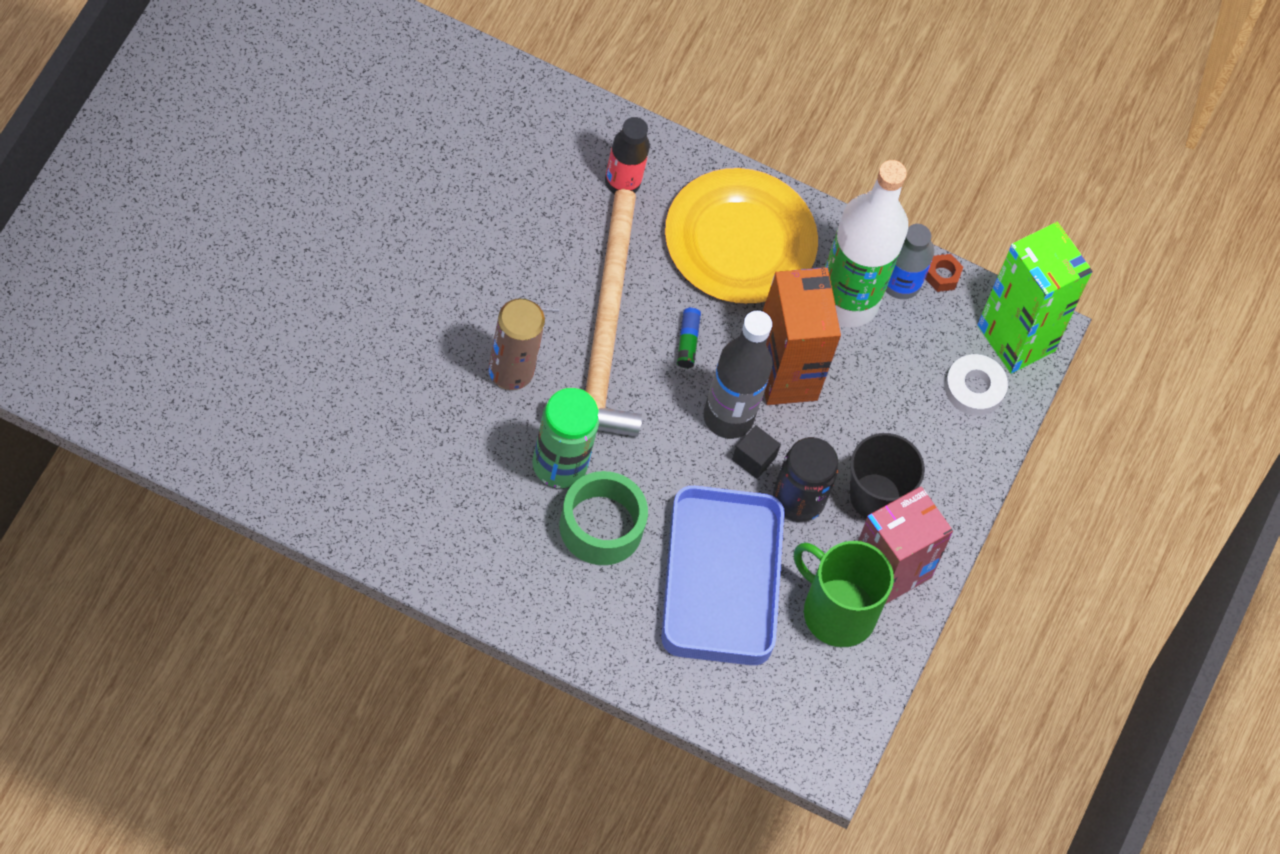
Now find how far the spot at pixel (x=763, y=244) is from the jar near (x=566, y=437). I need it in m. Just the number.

0.43

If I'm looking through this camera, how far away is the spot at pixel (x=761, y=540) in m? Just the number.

4.59

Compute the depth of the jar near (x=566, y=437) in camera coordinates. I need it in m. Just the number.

4.47

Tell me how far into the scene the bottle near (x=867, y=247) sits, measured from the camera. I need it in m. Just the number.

4.56

